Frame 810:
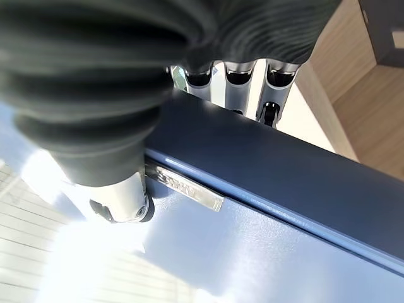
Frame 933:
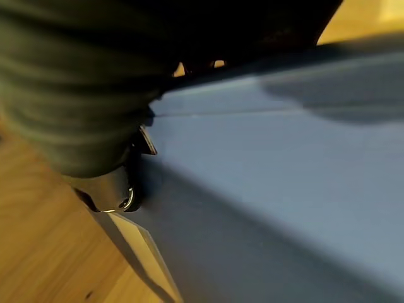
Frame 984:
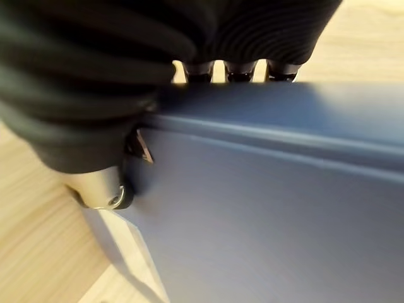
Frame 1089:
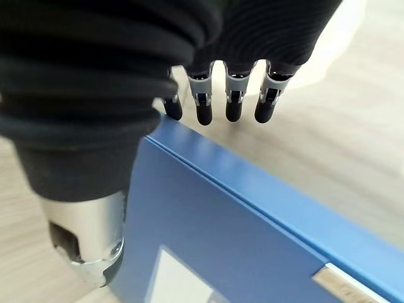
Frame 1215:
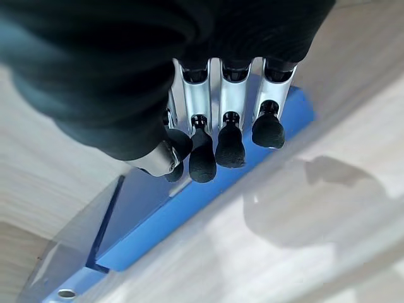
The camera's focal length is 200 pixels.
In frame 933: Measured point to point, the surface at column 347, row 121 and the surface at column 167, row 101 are 47 millimeters apart.
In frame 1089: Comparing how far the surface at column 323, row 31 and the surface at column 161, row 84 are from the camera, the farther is the surface at column 323, row 31.
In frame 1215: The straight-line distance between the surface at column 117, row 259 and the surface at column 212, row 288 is 163 millimeters.
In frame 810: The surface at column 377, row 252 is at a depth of 84 millimeters.
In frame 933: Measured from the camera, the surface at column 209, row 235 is 98 millimeters away.
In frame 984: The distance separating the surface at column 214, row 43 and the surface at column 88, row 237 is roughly 211 millimeters.
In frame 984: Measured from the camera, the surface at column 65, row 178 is 83 millimeters away.
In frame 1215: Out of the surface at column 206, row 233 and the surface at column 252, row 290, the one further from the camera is the surface at column 206, row 233.
